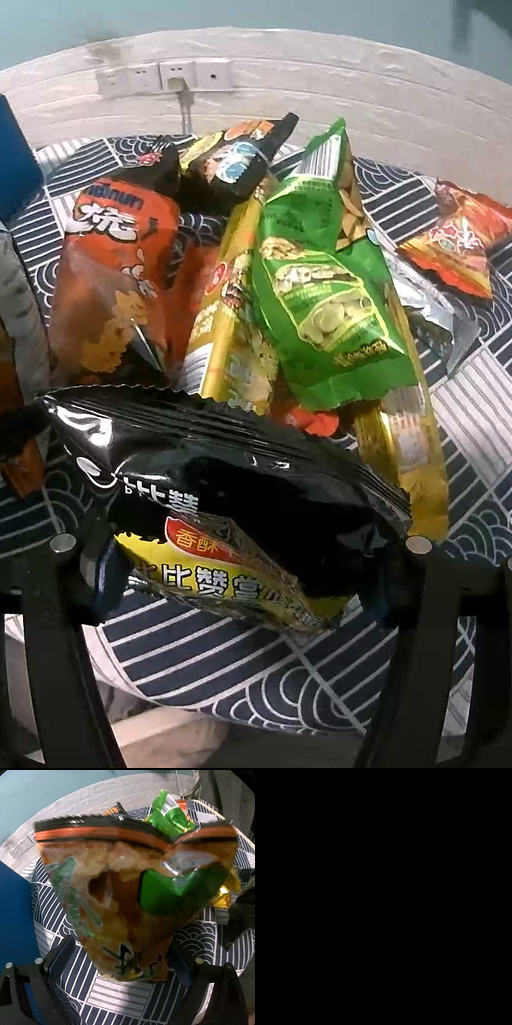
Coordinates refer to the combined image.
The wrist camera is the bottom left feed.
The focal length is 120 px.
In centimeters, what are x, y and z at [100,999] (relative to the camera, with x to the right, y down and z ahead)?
(-3.1, 12.5, 10.5)

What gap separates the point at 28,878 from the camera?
0.716 ft

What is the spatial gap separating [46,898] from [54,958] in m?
0.14

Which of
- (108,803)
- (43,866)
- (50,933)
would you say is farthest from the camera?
(108,803)

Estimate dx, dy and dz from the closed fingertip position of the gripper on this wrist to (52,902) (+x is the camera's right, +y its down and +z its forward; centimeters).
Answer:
(-11.3, -3.3, 4.2)

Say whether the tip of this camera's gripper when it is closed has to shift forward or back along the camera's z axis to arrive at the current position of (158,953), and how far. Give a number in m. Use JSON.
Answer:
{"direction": "back", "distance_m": 0.058}

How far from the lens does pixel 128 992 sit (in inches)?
4.41

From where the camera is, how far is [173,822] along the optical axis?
12.6 cm

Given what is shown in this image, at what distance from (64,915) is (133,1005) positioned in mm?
158

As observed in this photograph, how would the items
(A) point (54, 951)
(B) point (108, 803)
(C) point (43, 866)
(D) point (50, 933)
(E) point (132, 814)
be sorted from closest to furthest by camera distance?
(A) point (54, 951)
(D) point (50, 933)
(C) point (43, 866)
(E) point (132, 814)
(B) point (108, 803)

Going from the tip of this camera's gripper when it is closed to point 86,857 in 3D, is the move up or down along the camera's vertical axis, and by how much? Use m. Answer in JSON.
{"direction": "up", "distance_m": 0.054}

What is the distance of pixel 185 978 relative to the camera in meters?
0.06

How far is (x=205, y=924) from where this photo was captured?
145 millimetres

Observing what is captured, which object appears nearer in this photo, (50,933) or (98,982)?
(98,982)

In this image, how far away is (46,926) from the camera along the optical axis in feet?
0.50

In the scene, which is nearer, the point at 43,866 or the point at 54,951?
the point at 54,951

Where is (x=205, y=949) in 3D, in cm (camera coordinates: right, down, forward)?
(10.7, 6.8, 12.6)

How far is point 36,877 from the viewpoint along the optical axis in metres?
0.20

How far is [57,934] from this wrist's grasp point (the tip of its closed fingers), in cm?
9.3

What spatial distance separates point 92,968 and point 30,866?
28.7 cm

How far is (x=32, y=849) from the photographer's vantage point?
1.798 feet

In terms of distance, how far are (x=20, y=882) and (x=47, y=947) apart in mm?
144

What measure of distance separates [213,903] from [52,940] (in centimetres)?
21.1

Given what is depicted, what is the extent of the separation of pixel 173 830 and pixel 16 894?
267mm

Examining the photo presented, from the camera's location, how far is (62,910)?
0.544ft

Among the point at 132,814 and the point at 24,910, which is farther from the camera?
the point at 132,814

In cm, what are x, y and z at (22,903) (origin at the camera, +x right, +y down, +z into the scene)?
(-18.3, 0.9, 15.0)
